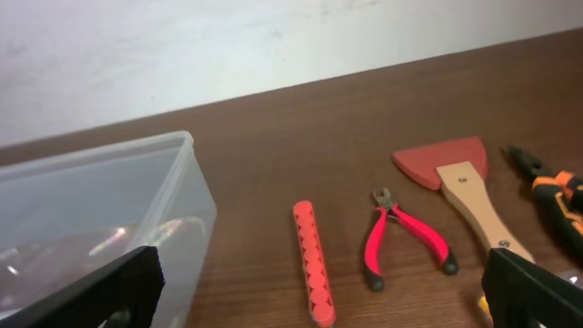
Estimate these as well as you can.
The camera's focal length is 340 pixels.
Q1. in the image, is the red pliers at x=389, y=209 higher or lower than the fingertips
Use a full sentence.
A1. The red pliers at x=389, y=209 is higher in the image.

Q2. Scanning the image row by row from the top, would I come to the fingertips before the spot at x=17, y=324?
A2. Yes.

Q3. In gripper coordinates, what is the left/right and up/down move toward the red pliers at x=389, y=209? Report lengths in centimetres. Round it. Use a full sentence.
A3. The gripper should go 7 cm to the right and 12 cm down.

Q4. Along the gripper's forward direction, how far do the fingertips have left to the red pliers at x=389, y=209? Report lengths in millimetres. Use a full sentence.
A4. Along where the gripper points, the separation between its tips and the red pliers at x=389, y=209 is 188 mm.

